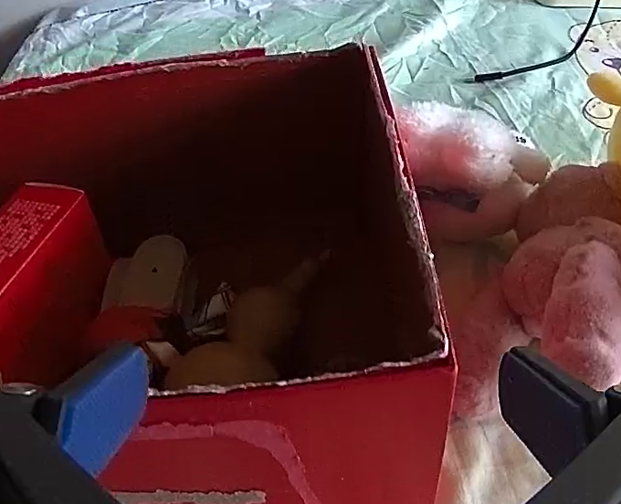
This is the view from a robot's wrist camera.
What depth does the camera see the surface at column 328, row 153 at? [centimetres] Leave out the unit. 35
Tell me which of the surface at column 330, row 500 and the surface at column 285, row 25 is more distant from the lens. surface at column 285, row 25
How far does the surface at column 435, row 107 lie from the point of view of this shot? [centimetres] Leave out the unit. 33
